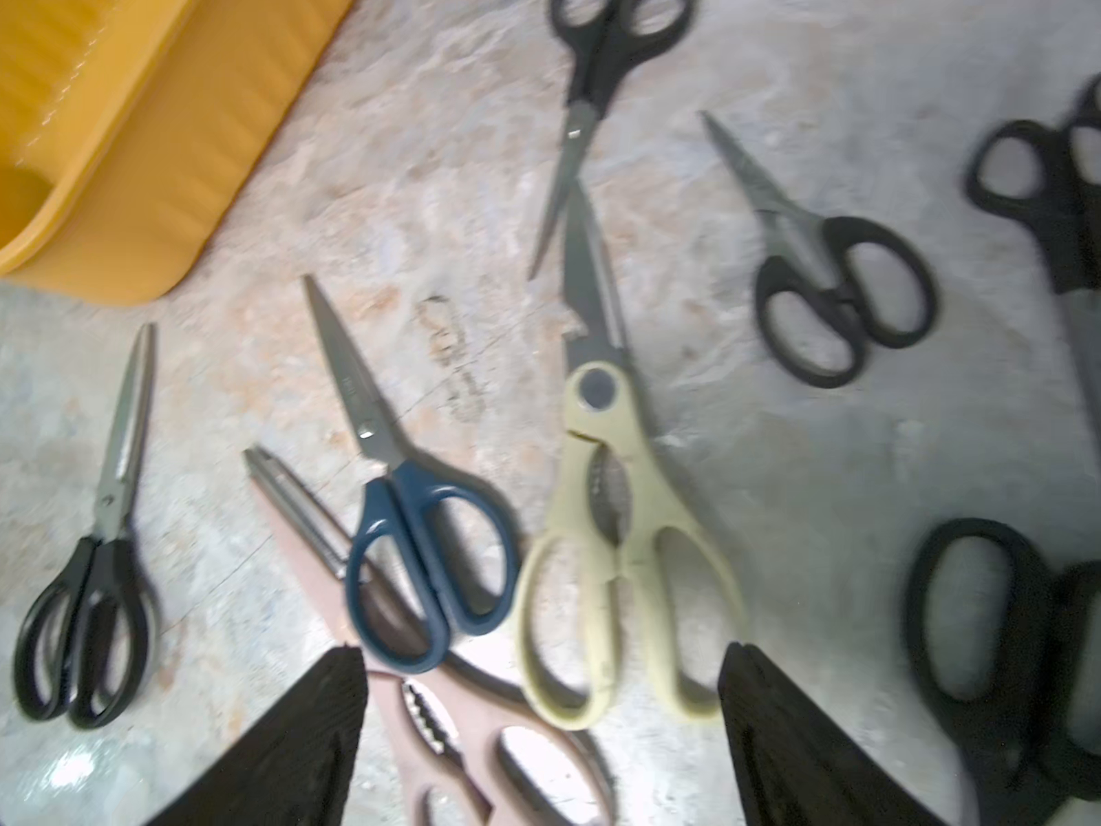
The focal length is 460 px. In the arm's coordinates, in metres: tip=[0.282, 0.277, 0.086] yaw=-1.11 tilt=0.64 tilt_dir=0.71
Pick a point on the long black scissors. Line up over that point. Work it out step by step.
Long black scissors: pixel (1029, 767)
Where the gripper would land: (573, 589)
Gap right in the image: about 0.134 m
Gap up in the image: about -0.041 m
Image right, in the arm's axes = (cos(yaw), sin(yaw)) = (cos(-1.11), sin(-1.11)) = (0.445, -0.896)
Image up, in the arm's axes = (-sin(yaw), cos(yaw)) = (0.896, 0.445)
Move = gap right * image right + gap up * image up = 0.134 * (0.445, -0.896) + (-0.041) * (0.896, 0.445) = (0.023, -0.138) m
Target = tip + move = (0.282, 0.277) + (0.023, -0.138) = (0.305, 0.139) m
Length of the move = sqrt(0.023^2 + (-0.138)^2) = 0.140 m
Lined up already (within 0.02 m)? 0.140 >= 0.02, so no
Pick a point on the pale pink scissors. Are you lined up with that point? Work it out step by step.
Pale pink scissors: pixel (478, 784)
Where the gripper would land: (573, 589)
Gap right in the image: about -0.035 m
Gap up in the image: about -0.064 m
Image right, in the arm's axes = (cos(yaw), sin(yaw)) = (cos(-1.11), sin(-1.11)) = (0.445, -0.896)
Image up, in the arm's axes = (-sin(yaw), cos(yaw)) = (0.896, 0.445)
Move = gap right * image right + gap up * image up = -0.035 * (0.445, -0.896) + (-0.064) * (0.896, 0.445) = (-0.073, 0.003) m
Target = tip + move = (0.282, 0.277) + (-0.073, 0.003) = (0.209, 0.280) m
Length of the move = sqrt((-0.073)^2 + 0.003^2) = 0.073 m
Lined up (within 0.02 m)? 0.073 >= 0.02, so no
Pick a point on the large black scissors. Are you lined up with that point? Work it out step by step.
Large black scissors: pixel (607, 44)
Where the gripper would land: (573, 589)
Gap right in the image: about 0.016 m
Gap up in the image: about 0.210 m
Image right, in the arm's axes = (cos(yaw), sin(yaw)) = (cos(-1.11), sin(-1.11)) = (0.445, -0.896)
Image up, in the arm's axes = (-sin(yaw), cos(yaw)) = (0.896, 0.445)
Move = gap right * image right + gap up * image up = 0.016 * (0.445, -0.896) + 0.210 * (0.896, 0.445) = (0.195, 0.079) m
Target = tip + move = (0.282, 0.277) + (0.195, 0.079) = (0.477, 0.356) m
Length of the move = sqrt(0.195^2 + 0.079^2) = 0.210 m
Lined up (within 0.02 m)? 0.210 >= 0.02, so no
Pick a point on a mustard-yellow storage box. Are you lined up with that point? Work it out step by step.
Mustard-yellow storage box: pixel (65, 127)
Where the gripper would land: (573, 589)
Gap right in the image: about -0.275 m
Gap up in the image: about 0.213 m
Image right, in the arm's axes = (cos(yaw), sin(yaw)) = (cos(-1.11), sin(-1.11)) = (0.445, -0.896)
Image up, in the arm's axes = (-sin(yaw), cos(yaw)) = (0.896, 0.445)
Move = gap right * image right + gap up * image up = -0.275 * (0.445, -0.896) + 0.213 * (0.896, 0.445) = (0.068, 0.341) m
Target = tip + move = (0.282, 0.277) + (0.068, 0.341) = (0.350, 0.618) m
Length of the move = sqrt(0.068^2 + 0.341^2) = 0.348 m
Lined up (within 0.02 m)? 0.348 >= 0.02, so no
